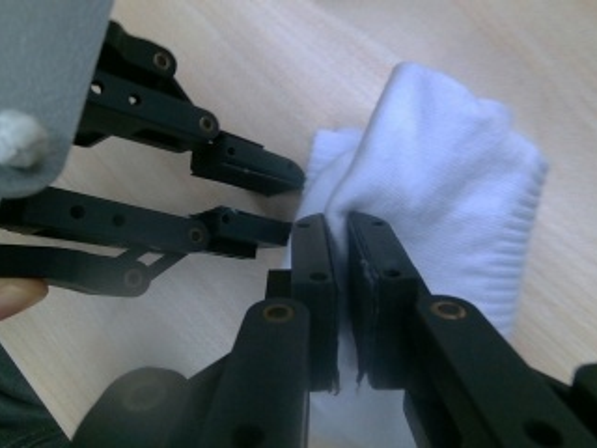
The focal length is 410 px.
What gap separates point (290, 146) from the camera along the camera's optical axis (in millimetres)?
172

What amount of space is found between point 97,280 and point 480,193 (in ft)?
0.35

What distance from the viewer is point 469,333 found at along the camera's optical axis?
2.49 inches

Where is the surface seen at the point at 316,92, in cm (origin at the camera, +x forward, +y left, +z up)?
(16.9, -0.7, 5.5)

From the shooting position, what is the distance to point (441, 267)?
0.384ft

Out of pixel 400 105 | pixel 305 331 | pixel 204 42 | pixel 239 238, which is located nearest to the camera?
pixel 305 331

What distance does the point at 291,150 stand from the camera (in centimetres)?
17.1

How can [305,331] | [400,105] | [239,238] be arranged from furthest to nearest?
[239,238]
[400,105]
[305,331]

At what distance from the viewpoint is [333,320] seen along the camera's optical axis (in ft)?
0.25

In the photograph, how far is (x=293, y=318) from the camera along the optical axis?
0.07 meters

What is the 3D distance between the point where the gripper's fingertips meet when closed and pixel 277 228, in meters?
0.04

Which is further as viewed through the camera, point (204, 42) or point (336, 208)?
point (204, 42)

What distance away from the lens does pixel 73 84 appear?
0.227 ft

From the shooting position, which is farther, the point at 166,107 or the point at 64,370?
the point at 64,370

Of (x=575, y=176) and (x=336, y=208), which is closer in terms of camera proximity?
(x=336, y=208)

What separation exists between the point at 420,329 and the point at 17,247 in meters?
0.09

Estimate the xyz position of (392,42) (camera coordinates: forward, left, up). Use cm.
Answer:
(16.1, -3.8, 7.3)

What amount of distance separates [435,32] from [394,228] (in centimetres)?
9.4

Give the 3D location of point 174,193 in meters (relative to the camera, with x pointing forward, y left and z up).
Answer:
(0.185, 0.056, 0.014)

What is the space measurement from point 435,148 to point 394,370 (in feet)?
0.19

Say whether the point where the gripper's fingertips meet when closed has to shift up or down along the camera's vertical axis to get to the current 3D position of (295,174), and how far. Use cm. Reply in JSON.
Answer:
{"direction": "up", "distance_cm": 2.5}

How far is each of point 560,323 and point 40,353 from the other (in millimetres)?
235

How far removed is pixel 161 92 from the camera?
13.0 cm

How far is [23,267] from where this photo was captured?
0.10 m

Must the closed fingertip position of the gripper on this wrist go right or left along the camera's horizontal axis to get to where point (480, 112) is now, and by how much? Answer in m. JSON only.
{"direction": "right", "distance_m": 0.040}

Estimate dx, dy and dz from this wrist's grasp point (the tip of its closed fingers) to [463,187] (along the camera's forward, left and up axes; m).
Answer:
(-0.001, -0.036, 0.017)

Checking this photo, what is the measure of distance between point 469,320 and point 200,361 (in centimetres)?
14.3
